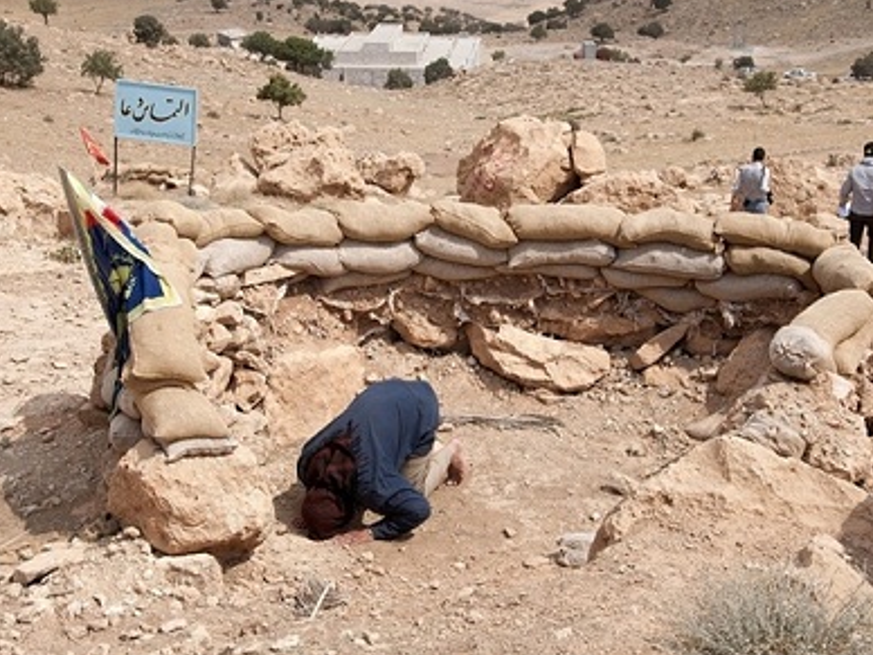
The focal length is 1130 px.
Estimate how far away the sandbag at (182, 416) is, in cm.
482.4
